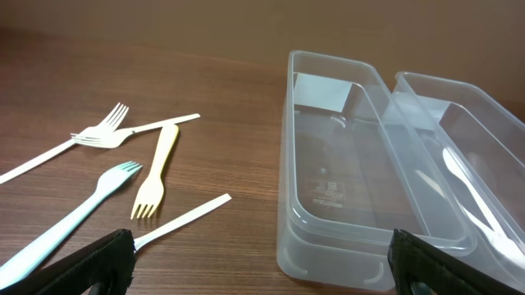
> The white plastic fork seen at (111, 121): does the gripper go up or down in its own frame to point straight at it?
down
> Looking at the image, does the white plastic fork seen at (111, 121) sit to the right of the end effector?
no
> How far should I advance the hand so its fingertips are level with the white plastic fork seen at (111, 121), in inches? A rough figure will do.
11
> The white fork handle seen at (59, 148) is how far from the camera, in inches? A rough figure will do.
12
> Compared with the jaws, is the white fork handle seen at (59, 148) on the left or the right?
left
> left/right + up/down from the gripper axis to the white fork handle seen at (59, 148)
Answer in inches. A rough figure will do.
left by 10, down by 3
